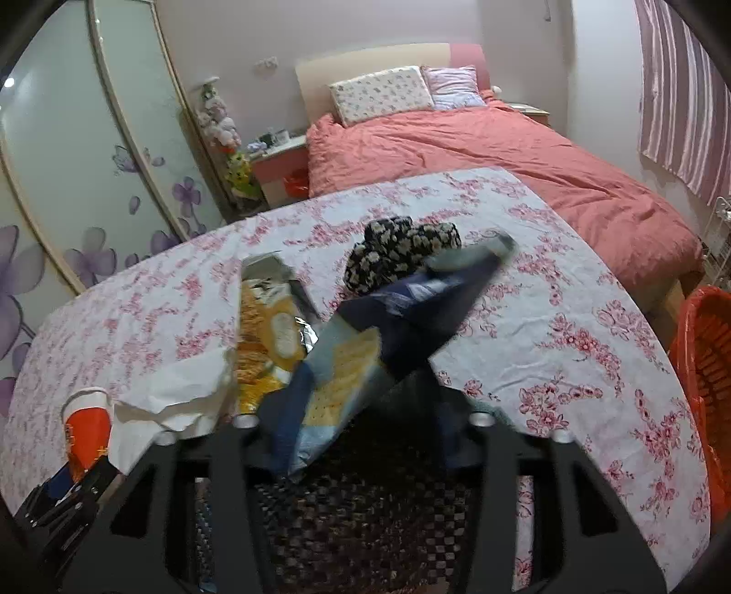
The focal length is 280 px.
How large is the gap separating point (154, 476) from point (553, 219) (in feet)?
1.153

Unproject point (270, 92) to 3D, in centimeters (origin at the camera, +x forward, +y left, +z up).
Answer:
(160.3, 71.1, 152.6)

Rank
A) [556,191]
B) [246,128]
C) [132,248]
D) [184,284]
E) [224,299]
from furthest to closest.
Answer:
[246,128]
[132,248]
[556,191]
[184,284]
[224,299]

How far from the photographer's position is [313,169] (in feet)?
4.101

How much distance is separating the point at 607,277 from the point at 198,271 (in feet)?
1.450

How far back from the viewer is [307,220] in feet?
1.066

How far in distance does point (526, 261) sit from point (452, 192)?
0.140 meters

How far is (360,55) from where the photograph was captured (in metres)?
1.465

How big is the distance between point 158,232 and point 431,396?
5.445 ft

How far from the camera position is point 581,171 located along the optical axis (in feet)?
2.665

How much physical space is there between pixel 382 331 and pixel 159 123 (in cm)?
203.6

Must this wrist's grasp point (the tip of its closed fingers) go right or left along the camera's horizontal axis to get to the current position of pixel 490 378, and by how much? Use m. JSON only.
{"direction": "right", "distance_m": 0.076}

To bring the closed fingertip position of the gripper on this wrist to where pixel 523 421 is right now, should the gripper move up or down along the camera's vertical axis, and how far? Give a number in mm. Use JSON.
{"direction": "down", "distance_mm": 35}

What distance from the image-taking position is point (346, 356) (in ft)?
0.305

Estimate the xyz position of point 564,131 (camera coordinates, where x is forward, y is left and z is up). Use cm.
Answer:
(203.6, -209.2, 175.0)

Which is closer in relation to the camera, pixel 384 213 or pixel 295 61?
pixel 384 213

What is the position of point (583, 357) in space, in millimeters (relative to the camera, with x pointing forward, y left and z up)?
(147, -148, -41)

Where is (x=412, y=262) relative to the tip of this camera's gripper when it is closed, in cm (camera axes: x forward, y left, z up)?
(6.5, -3.1, 6.1)

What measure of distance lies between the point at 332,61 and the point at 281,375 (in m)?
2.177

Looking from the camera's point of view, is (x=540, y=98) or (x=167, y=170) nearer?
(x=167, y=170)

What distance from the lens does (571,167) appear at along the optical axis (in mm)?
846

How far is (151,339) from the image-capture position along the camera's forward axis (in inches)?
9.47

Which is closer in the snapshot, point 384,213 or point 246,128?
point 384,213

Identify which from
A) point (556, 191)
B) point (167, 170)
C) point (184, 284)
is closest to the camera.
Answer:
point (184, 284)

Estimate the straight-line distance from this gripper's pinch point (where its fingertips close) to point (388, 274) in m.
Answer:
0.086

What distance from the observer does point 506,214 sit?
0.868 ft

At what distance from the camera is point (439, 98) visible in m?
1.589
